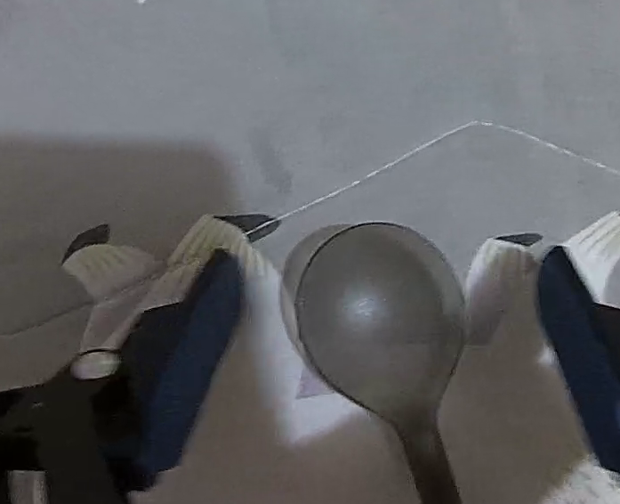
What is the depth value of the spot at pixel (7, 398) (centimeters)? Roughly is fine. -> In this image, the depth of the spot at pixel (7, 398) is roughly 8 cm.
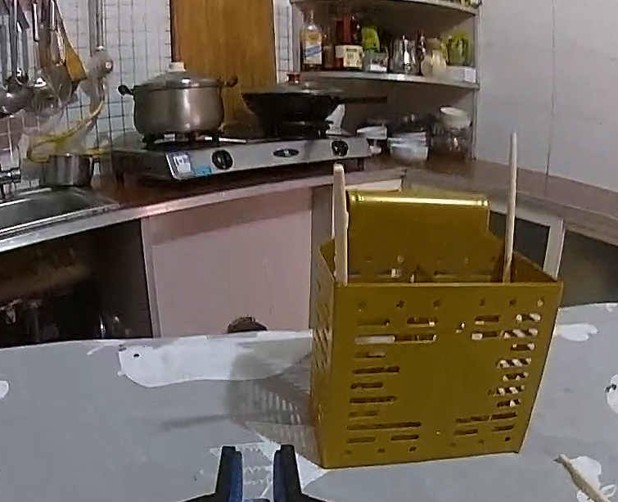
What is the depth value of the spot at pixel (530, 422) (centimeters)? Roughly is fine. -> In this image, the depth of the spot at pixel (530, 422) is roughly 36 cm.
